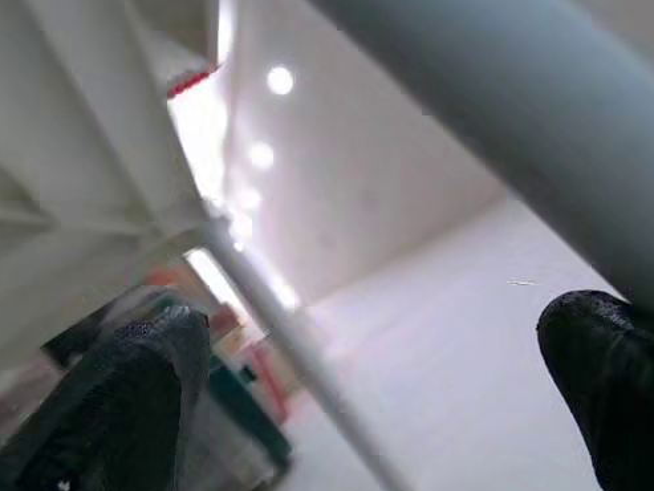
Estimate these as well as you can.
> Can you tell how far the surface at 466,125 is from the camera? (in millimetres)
Approximately 95 mm.
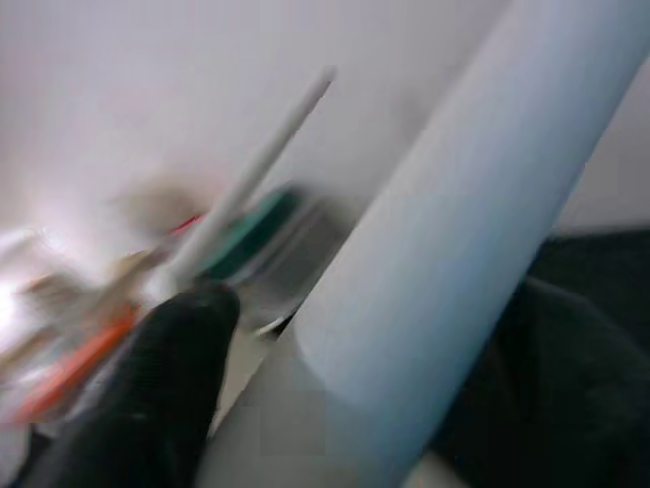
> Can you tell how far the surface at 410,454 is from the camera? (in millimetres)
Approximately 70 mm.
